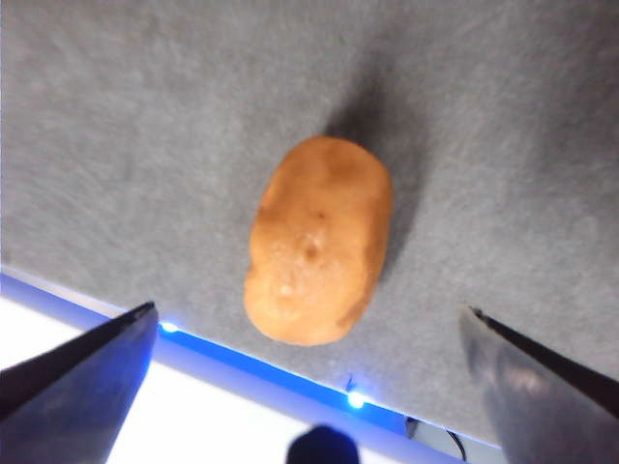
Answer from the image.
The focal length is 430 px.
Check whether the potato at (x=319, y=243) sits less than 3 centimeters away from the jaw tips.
no
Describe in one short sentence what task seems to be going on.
The gripper seems to be moving in to pick up an orange-brown, potato-like object from a grey surface.
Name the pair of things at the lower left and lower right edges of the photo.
The gripper's fingers
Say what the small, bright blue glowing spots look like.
Blue lights, probably LEDs
